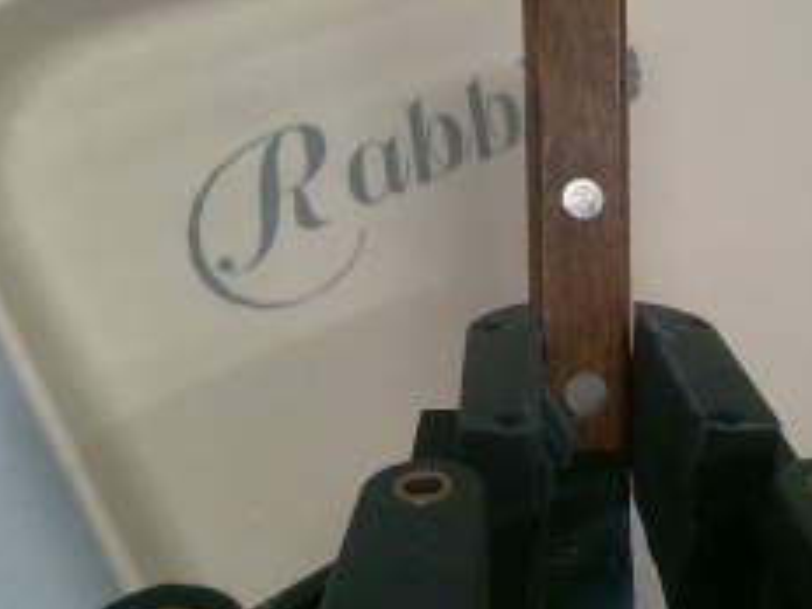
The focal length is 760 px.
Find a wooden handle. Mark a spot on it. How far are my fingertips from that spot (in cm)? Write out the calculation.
Where the fingertips would meet: pixel (576, 404), depth ≈ 11.2 cm
Wooden handle: pixel (582, 99), depth ≈ 10.0 cm
Ahead = object depth − fingertip depth = 10.0 − 11.2 = -1.2 cm
Right of the fingertips ≈ 0.0 cm
Down from the fingertips ≈ -4.1 cm
Distance = √(ahead² + right² + down²) = √((-1.2)² + 0.0² + (-4.1)²) = 4.3 cm
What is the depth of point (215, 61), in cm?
14.1
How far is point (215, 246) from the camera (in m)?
0.130
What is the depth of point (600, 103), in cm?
10.0
